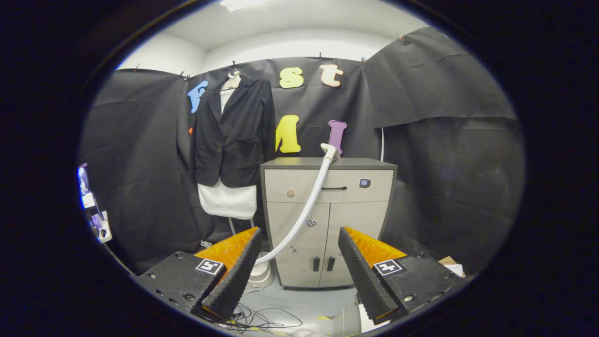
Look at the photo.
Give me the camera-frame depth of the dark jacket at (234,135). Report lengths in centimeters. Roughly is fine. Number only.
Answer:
61
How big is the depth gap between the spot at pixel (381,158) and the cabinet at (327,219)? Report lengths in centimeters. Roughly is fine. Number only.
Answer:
45
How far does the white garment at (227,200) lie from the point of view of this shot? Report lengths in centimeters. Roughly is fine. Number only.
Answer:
65
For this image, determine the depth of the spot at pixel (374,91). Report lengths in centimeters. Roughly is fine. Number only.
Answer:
86
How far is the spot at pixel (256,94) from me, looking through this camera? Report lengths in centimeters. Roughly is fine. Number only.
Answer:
62
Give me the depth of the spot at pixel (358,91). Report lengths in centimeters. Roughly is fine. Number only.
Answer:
98
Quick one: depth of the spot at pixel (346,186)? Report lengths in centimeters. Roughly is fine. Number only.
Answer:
55
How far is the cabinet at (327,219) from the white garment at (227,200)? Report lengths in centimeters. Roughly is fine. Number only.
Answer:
48
